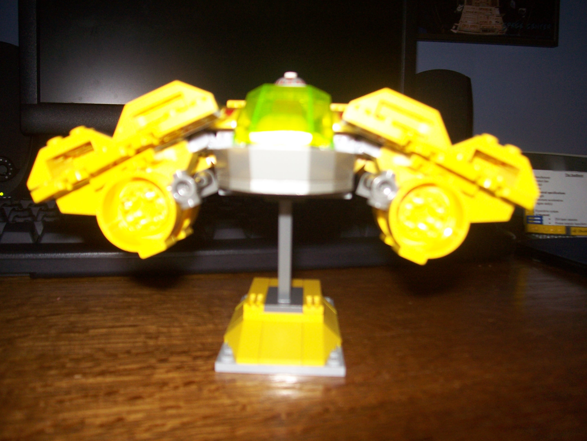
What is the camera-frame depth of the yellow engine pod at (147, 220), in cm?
20.7
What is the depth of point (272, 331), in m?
0.25
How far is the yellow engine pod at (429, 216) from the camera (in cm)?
20.6
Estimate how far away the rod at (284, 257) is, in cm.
23.8
